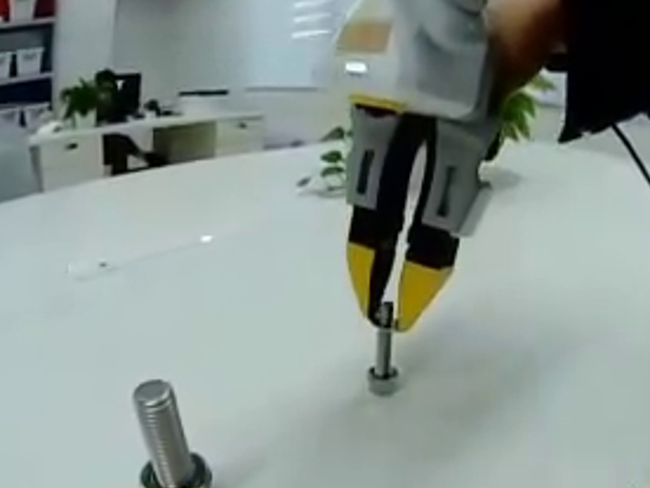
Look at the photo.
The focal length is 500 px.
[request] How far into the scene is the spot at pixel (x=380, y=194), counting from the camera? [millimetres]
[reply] 279 millimetres
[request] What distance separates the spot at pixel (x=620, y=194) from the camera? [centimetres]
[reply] 97.4 centimetres
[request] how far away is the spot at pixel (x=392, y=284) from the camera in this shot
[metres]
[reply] 0.471 metres
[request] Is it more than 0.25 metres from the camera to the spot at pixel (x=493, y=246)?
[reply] Yes
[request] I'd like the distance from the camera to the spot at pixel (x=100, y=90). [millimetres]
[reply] 2788 millimetres
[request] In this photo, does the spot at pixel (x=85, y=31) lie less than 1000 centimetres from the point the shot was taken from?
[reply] Yes
